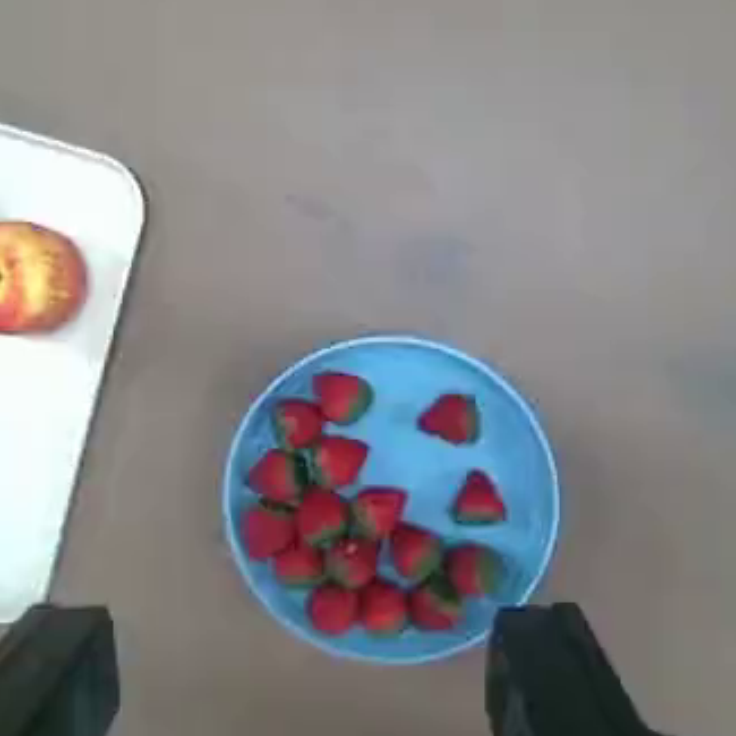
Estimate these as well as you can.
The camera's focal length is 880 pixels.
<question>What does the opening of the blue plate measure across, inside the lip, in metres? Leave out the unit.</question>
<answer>0.19</answer>
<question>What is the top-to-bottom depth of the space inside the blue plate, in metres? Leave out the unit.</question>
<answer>0.02</answer>
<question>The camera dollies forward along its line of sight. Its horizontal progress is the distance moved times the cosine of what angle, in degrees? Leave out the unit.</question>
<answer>82</answer>
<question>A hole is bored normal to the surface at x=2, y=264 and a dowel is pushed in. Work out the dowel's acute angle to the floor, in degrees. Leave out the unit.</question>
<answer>86</answer>
